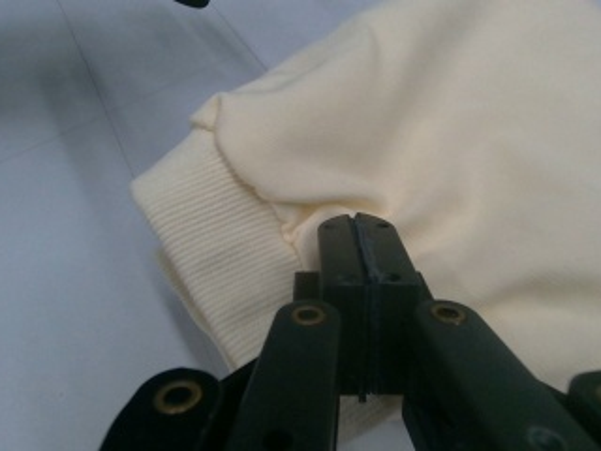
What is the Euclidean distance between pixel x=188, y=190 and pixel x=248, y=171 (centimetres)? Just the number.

2.1

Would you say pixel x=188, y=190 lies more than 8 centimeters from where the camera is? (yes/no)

yes

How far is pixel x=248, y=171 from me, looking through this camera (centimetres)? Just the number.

12.8

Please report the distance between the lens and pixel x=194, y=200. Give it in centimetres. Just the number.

13.1

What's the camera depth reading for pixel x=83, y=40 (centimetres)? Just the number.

27.9

